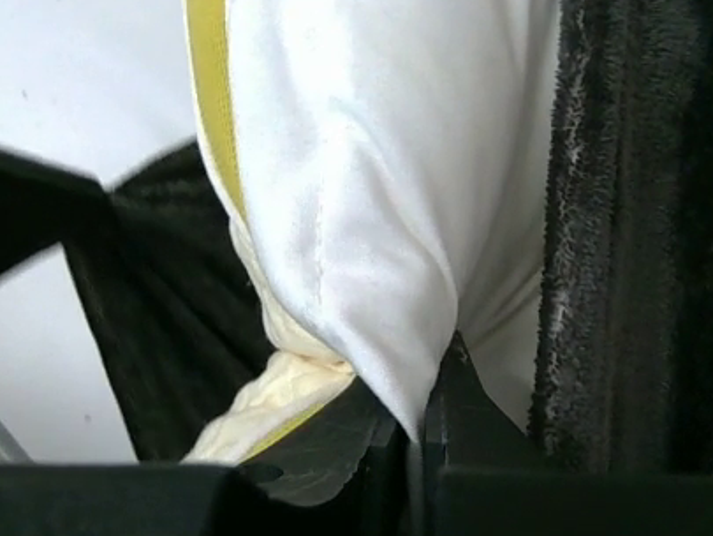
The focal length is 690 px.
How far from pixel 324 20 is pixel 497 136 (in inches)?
1.56

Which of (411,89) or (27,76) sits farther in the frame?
(27,76)

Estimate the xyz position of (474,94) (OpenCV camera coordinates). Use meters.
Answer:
(0.023, -0.034, 0.132)

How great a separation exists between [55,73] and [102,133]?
6.0 cm

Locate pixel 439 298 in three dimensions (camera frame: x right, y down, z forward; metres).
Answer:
(0.014, 0.005, 0.115)

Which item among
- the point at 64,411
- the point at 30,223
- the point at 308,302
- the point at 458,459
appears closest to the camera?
the point at 458,459

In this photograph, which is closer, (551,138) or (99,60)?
(551,138)

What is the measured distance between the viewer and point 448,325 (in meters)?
0.12

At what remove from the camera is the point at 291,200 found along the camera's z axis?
116mm

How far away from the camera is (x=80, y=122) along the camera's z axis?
464 mm

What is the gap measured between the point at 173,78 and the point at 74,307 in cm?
15.2

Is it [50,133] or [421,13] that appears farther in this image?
[50,133]

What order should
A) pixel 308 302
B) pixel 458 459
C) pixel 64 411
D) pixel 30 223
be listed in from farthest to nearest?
pixel 64 411
pixel 30 223
pixel 308 302
pixel 458 459

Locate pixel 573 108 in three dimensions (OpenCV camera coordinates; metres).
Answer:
(0.046, -0.034, 0.142)

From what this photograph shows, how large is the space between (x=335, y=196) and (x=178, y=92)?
35.2 centimetres

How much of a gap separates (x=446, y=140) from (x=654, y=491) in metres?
0.10

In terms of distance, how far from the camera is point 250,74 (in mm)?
127

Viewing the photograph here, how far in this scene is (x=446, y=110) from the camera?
0.13m

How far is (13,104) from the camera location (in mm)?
487

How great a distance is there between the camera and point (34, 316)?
459 mm

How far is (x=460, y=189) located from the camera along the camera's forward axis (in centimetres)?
12.6

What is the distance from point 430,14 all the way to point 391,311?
0.194 ft

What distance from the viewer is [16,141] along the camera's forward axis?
1.577 ft
